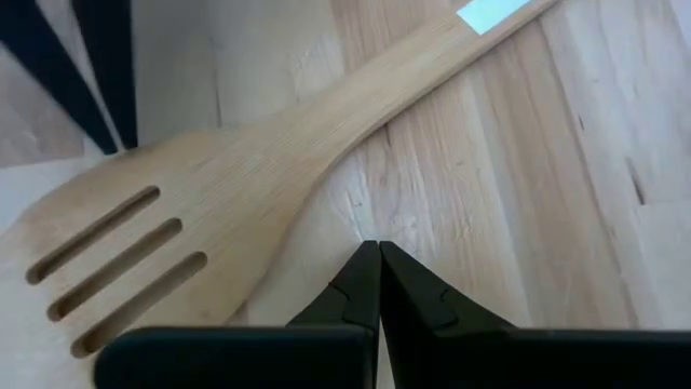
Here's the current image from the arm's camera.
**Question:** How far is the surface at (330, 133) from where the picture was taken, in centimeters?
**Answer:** 10.7

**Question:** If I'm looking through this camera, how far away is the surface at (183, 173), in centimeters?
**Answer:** 10.3

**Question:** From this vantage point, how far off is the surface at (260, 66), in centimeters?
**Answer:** 11.2

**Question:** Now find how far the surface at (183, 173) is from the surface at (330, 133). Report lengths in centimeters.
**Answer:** 4.5

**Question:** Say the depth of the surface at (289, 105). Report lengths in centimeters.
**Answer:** 11.0

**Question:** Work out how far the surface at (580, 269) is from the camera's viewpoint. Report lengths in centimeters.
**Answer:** 10.9

